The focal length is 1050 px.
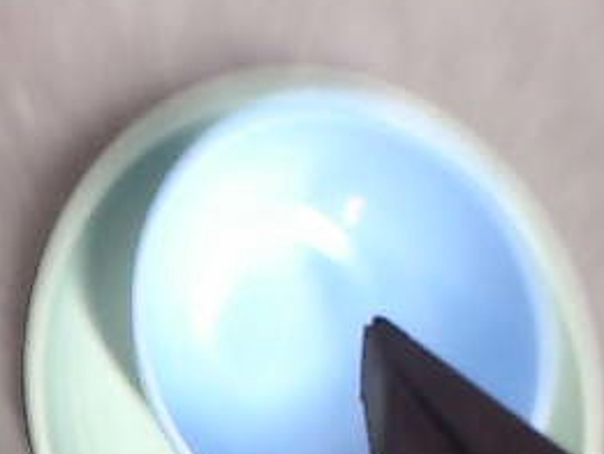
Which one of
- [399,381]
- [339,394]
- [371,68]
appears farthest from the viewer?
[371,68]

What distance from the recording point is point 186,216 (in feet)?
1.200

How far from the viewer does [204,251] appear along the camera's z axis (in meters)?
0.368

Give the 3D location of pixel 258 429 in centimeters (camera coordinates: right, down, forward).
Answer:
(-1.5, 6.6, 35.9)

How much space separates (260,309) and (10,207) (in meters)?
0.093

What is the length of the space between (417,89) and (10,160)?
6.42 inches

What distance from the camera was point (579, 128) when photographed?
44.4 cm

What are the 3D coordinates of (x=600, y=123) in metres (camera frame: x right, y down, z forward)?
(0.121, -0.043, 0.448)

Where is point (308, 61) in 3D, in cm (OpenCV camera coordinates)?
(0.3, -6.3, 40.3)

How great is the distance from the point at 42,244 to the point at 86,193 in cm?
2.3

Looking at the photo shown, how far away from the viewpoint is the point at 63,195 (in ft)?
1.167

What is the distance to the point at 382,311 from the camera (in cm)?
38.2

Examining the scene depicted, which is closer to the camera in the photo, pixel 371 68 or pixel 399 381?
pixel 399 381

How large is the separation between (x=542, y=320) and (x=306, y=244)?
83 millimetres

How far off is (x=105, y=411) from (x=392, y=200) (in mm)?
121

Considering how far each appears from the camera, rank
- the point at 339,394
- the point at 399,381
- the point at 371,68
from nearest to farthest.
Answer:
the point at 399,381 < the point at 339,394 < the point at 371,68

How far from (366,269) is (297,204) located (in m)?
0.034

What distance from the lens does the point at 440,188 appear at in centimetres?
35.9

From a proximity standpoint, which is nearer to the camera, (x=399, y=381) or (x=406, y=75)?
(x=399, y=381)

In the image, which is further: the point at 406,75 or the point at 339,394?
the point at 406,75

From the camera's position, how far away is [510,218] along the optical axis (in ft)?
1.154

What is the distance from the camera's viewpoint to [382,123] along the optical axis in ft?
1.152

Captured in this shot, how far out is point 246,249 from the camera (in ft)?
1.227
